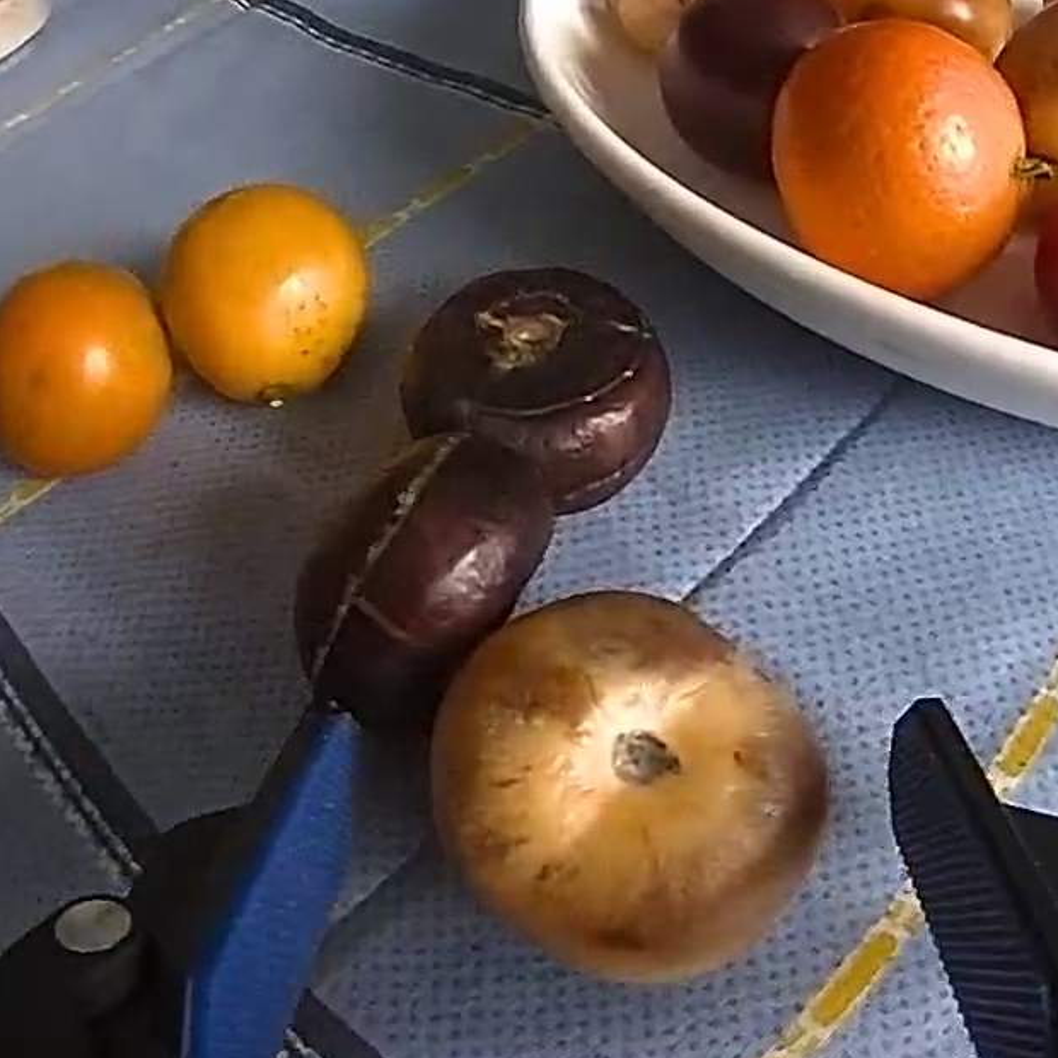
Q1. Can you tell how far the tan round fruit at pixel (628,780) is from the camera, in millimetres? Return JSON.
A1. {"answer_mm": 104}

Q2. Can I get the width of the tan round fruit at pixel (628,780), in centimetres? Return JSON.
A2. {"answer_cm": 4.2}

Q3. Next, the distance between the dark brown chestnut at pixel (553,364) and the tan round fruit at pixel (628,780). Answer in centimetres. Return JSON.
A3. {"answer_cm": 6.8}

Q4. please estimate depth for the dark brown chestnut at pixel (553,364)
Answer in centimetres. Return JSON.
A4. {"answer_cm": 15.2}

